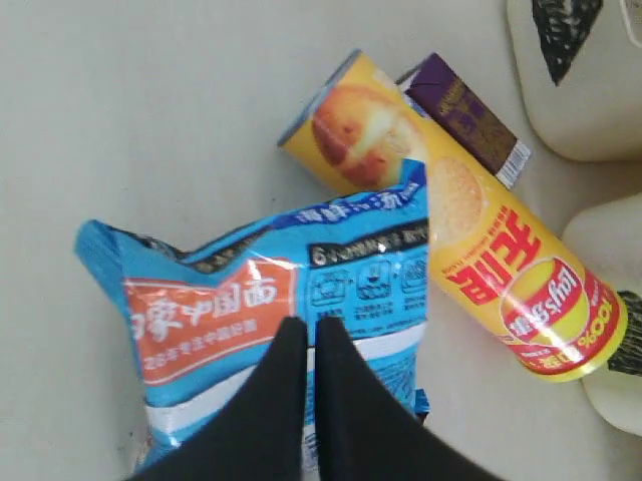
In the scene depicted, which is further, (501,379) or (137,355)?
(501,379)

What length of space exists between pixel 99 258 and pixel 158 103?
12.3 cm

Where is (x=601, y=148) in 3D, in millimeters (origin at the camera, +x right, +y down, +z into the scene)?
(194, -49, 344)

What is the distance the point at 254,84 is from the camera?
0.950 feet

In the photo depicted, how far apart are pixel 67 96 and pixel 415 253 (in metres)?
0.187

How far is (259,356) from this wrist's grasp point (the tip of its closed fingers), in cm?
8.6

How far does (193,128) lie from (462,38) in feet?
0.689

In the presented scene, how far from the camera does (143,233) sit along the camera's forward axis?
252 mm

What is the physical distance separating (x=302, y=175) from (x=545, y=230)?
0.456ft

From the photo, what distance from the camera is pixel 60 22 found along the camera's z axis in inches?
10.00

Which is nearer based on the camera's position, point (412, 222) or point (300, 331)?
point (300, 331)

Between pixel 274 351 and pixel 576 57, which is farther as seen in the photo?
pixel 576 57

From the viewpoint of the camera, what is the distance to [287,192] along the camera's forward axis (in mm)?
287

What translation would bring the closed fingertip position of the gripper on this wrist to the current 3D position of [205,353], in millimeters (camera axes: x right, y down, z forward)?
(-42, 18, 65)

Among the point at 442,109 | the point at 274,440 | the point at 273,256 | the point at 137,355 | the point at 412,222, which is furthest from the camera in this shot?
the point at 442,109

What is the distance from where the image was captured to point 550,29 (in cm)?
33.6

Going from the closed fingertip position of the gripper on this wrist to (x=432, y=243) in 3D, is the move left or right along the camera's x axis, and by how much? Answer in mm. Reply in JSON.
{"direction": "right", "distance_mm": 58}

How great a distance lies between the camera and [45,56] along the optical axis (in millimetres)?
248

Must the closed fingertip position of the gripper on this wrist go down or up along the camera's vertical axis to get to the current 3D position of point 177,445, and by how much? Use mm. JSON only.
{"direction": "down", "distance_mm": 48}

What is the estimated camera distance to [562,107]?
1.097 feet

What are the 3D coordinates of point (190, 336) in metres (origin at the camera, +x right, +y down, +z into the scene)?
(-0.047, 0.042, 0.181)

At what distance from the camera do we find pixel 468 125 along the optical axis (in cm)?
28.3

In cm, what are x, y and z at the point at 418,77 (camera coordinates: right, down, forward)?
(5.5, -8.0, 27.7)

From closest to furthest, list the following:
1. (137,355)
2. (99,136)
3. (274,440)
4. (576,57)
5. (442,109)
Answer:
(274,440) < (137,355) < (99,136) < (442,109) < (576,57)

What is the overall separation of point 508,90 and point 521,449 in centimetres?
24.8

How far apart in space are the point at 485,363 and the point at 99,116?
271mm

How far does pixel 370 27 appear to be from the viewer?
1.078 feet
